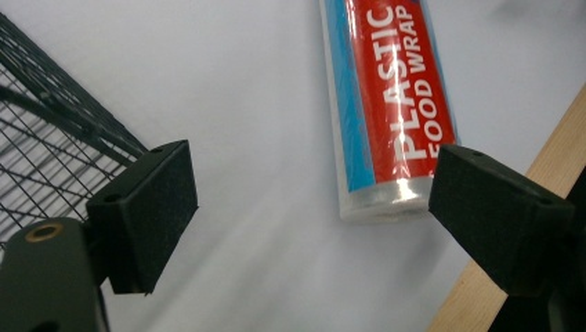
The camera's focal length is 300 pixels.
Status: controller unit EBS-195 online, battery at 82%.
Question: What's the camera depth reading for the roll at x=387, y=104? Round it.
Answer: ~13 centimeters.

Question: Which is nearer in depth, pixel x=452, y=134 or pixel x=471, y=71?
Answer: Pixel x=452, y=134.

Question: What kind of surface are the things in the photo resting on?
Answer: They are on a plain white surface.

Question: Give the depth of pixel x=286, y=33 relative to the camera. Round it.
Answer: ~21 centimeters.

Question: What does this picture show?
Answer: A roll of plastic food wrap with a red and blue label lies on a white surface between two dark gripper fingers, with part of a black wire mesh object at the left and a strip of wood at the right.

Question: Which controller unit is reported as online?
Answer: The controller unit reported as online is EBS-195.

